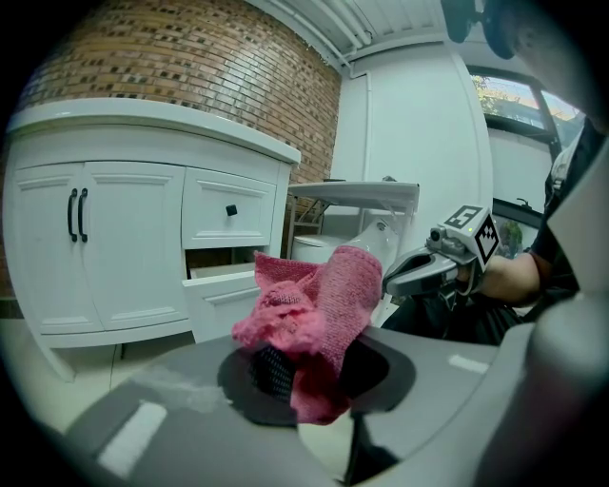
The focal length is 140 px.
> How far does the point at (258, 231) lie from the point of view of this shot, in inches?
19.1 in
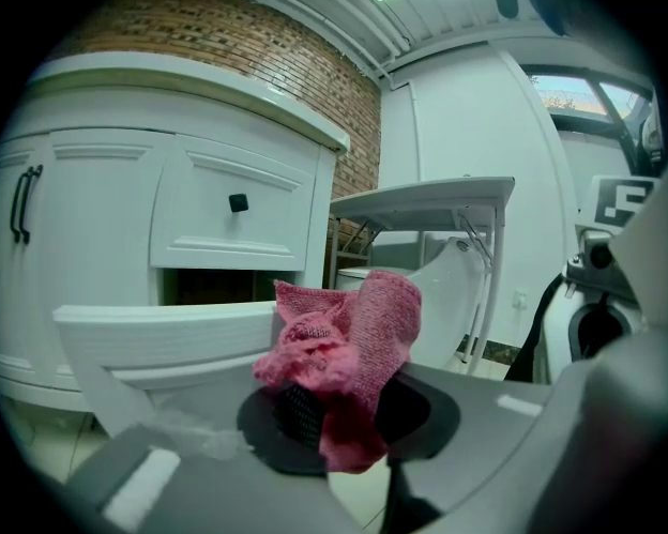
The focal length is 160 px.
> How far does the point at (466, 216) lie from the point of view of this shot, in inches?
20.4 in
